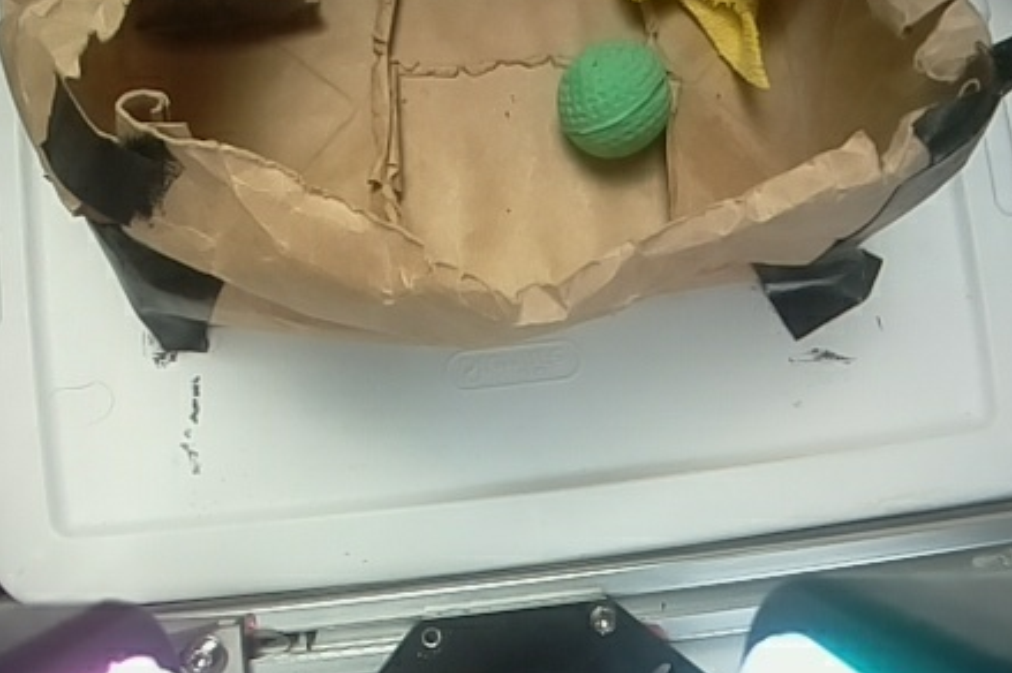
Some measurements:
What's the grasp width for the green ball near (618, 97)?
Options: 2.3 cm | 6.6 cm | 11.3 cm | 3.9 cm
3.9 cm
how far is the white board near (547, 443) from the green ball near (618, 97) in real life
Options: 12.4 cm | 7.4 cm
12.4 cm
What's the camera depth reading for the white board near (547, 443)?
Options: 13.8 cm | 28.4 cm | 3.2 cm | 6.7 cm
28.4 cm
